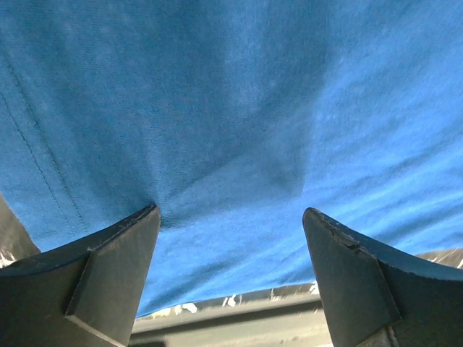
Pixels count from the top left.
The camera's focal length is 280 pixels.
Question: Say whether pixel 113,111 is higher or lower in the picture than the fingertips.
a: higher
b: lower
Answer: a

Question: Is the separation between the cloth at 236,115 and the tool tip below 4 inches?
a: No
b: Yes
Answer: b

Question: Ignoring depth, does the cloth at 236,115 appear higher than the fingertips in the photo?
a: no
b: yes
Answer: b

